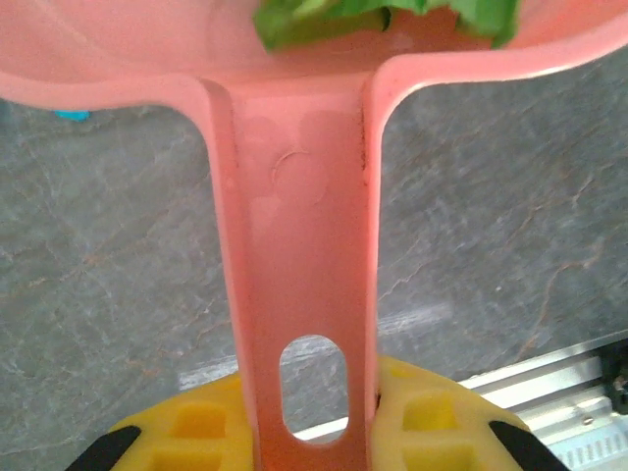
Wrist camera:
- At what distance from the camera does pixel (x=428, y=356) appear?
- That's 13.8 inches.
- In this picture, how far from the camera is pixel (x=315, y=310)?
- It's roughly 2.8 inches from the lens.
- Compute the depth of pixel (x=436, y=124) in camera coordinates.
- That's 13.4 inches.
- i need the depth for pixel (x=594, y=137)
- That's 14.5 inches.
